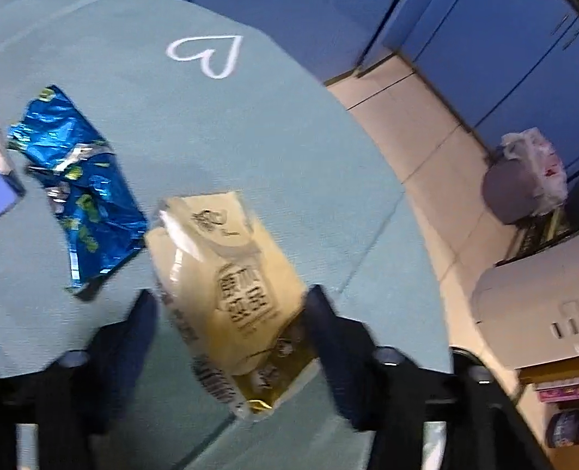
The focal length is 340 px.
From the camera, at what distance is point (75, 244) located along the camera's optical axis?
95 mm

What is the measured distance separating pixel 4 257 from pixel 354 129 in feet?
0.615

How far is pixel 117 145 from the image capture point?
0.435 feet

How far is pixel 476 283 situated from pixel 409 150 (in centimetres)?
49.2

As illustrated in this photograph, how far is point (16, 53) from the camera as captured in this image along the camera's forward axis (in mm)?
128

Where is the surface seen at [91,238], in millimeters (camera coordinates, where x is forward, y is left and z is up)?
(101, 68, -2)

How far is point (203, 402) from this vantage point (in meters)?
0.111

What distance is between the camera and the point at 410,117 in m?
1.120

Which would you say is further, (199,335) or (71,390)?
(199,335)

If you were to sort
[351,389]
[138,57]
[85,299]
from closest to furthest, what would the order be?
[351,389] < [85,299] < [138,57]

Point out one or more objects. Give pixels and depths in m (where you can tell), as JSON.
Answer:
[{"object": "bagged bin", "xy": [525, 182]}, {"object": "white appliance", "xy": [569, 291]}, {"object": "blue foil wrapper", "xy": [84, 187], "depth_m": 0.101}, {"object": "cream snack bag", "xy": [231, 285], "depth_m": 0.104}]

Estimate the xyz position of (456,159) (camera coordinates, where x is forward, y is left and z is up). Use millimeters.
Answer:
(1132, -642, 266)

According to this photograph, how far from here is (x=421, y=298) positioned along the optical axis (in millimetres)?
157

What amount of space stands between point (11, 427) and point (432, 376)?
0.350 ft

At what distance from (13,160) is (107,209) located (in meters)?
0.067

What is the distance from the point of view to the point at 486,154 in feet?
3.985

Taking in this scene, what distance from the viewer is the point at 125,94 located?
14.3cm

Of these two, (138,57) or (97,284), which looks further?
(138,57)
